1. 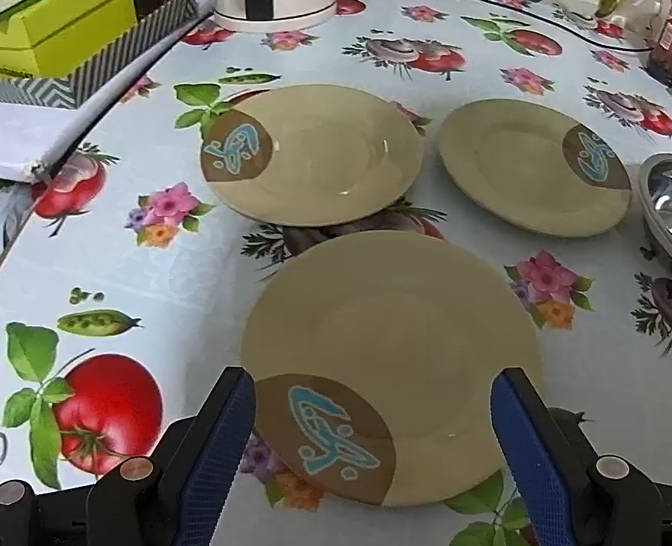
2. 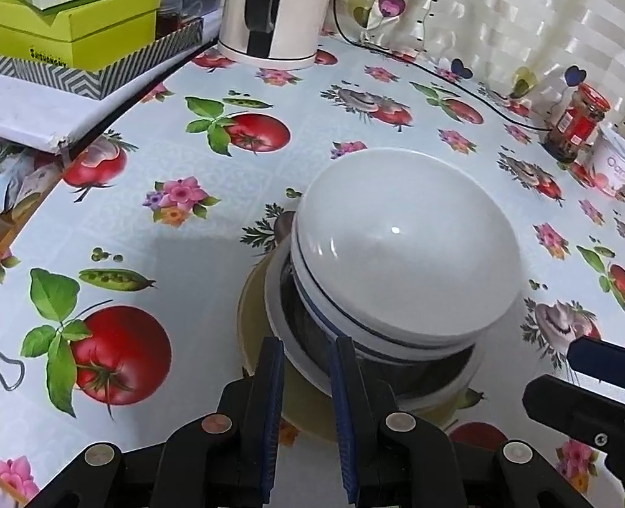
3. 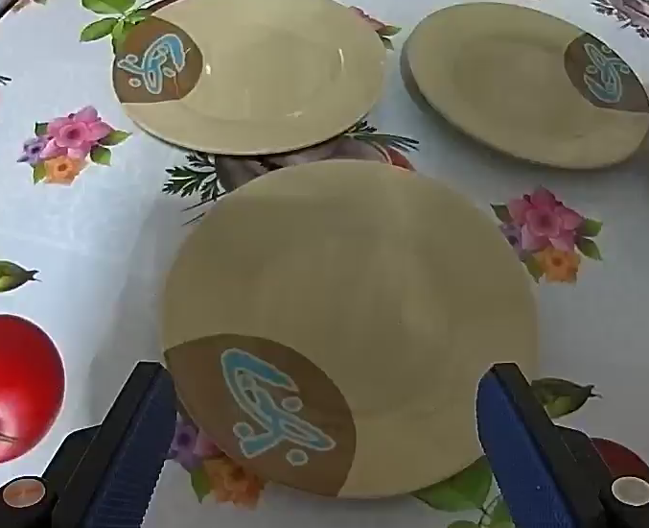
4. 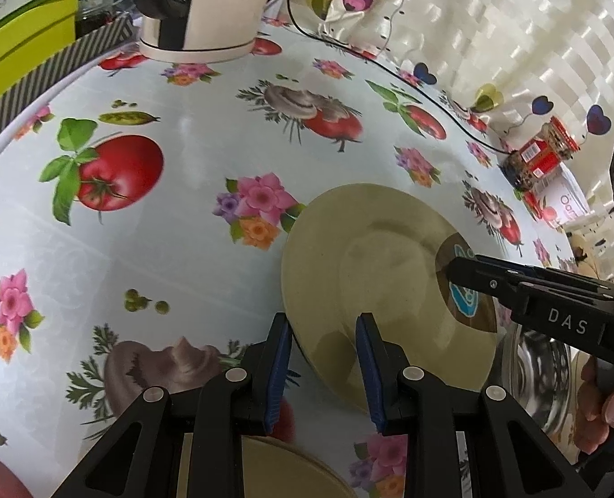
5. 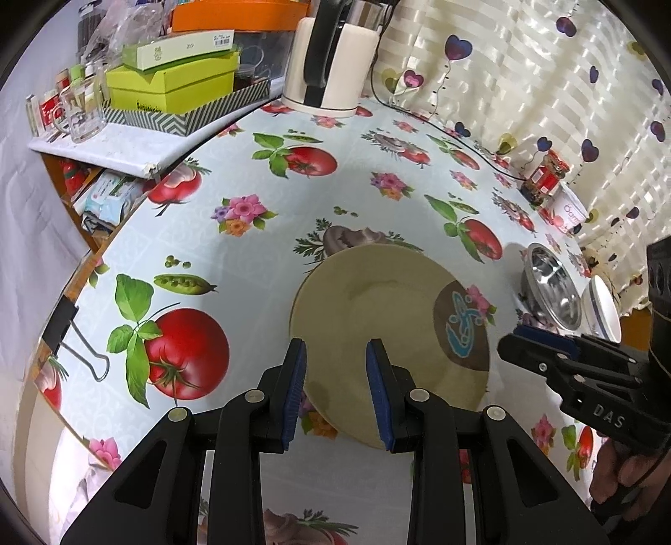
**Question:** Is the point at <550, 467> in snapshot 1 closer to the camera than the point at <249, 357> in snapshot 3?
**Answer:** Yes

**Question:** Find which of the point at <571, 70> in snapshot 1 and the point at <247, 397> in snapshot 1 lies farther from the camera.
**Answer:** The point at <571, 70> in snapshot 1

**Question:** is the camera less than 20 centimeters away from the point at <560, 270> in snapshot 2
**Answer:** No

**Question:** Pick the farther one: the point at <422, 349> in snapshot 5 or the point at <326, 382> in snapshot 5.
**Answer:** The point at <422, 349> in snapshot 5

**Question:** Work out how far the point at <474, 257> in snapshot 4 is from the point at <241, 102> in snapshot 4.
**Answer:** 22.6 centimeters

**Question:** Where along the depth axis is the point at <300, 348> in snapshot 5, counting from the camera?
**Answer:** 11.1 centimeters

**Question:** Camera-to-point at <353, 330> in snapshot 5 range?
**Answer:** 16.7 centimeters

